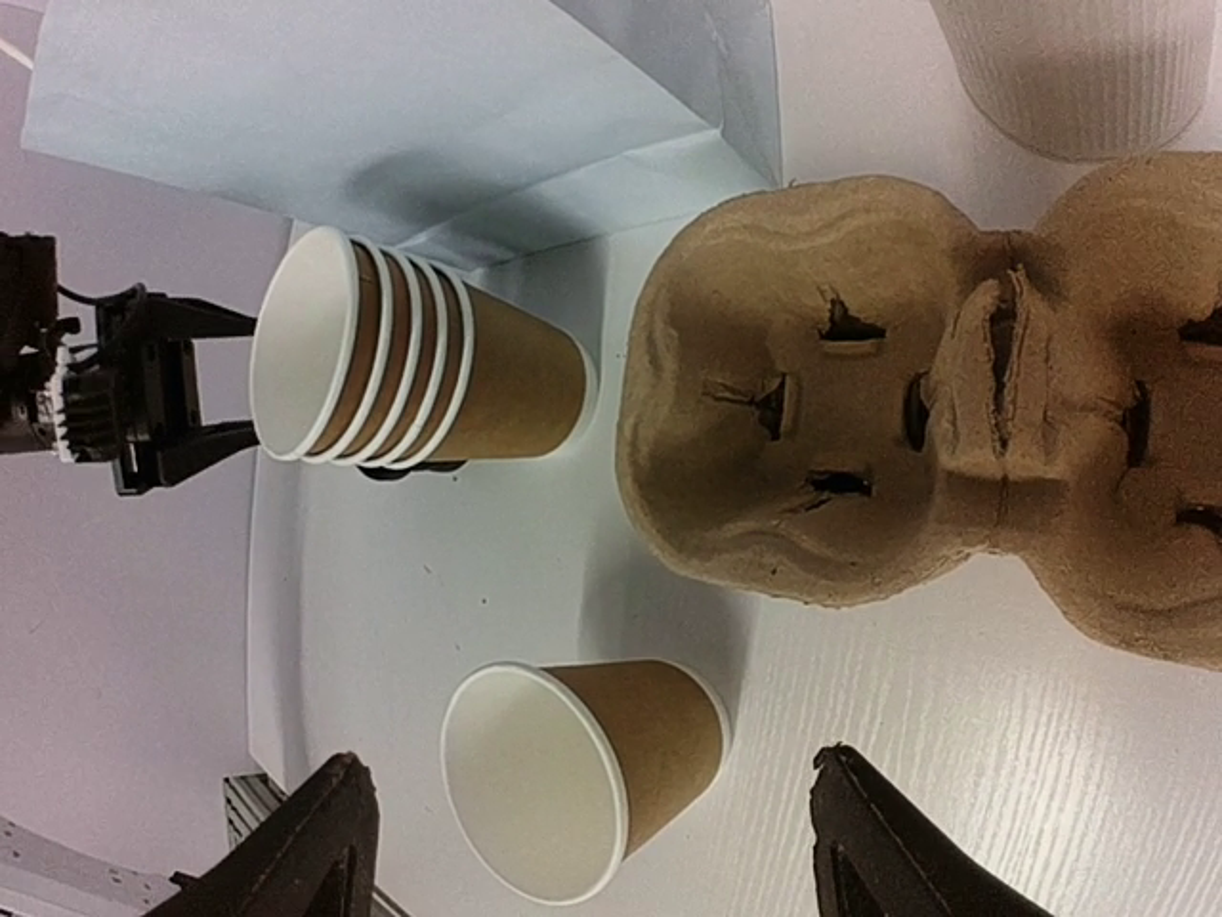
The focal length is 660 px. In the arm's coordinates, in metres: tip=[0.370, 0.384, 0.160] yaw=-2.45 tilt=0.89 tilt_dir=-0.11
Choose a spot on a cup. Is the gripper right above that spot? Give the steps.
Cup: pixel (569, 763)
Where the gripper would land: (888, 645)
Gap right in the image ≈ -0.090 m
Gap up in the image ≈ -0.038 m
Image right, in the arm's axes = (cos(yaw), sin(yaw)) = (cos(-2.45), sin(-2.45)) = (-0.770, -0.638)
Image up, in the arm's axes = (-sin(yaw), cos(yaw)) = (0.638, -0.770)
Move = gap right * image right + gap up * image up = -0.090 * (-0.770, -0.638) + (-0.038) * (0.638, -0.770) = (0.045, 0.087) m
Target = tip + move = (0.370, 0.384) + (0.045, 0.087) = (0.415, 0.471) m
Length of the move = sqrt(0.045^2 + 0.087^2) = 0.098 m
Lined up (within 0.02 m)? 0.098 >= 0.02, so no
